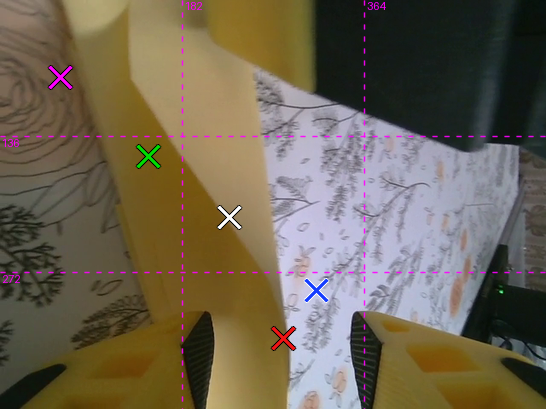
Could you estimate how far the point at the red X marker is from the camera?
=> 13.2 cm
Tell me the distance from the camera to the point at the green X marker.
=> 8.9 cm
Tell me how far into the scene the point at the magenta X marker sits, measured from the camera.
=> 7.3 cm
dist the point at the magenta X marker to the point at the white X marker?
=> 5.8 cm
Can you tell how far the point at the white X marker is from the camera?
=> 10.9 cm
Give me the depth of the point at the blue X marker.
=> 15.0 cm
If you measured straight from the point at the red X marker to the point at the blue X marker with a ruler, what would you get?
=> 2.8 cm
